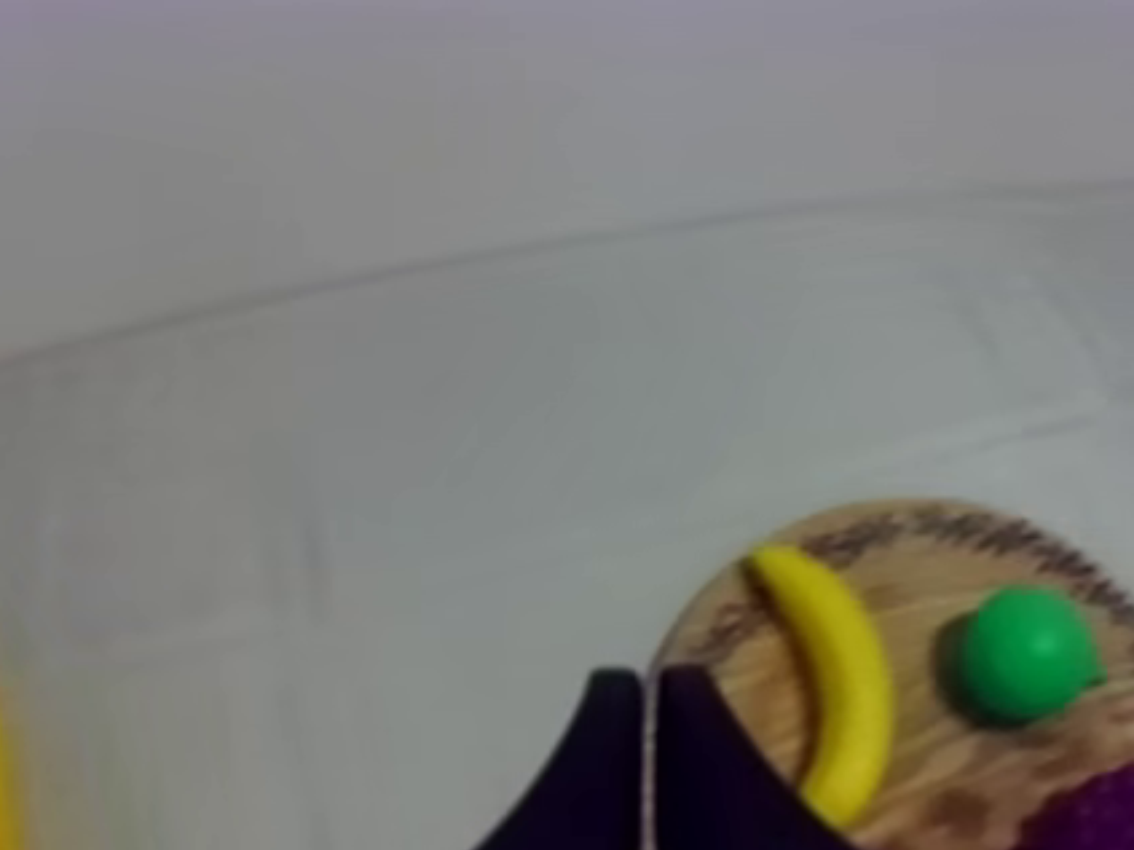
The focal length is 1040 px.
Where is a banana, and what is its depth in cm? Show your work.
Pixel: (819, 607)
Opposite edges: (805, 552), (863, 811)
Span in pixels = √((863 - 805)² + (811 - 552)²) = 265 px
Real span ≈ 13.4 cm
Distance from the camera = focal length × real span / span in pixels = 1040 × 13.4 / 265 = 52.6 cm
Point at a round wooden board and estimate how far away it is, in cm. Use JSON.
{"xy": [926, 553], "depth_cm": 57.2}
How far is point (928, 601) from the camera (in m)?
0.560
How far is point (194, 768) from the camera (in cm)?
46.3
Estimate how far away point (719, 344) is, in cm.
64.5
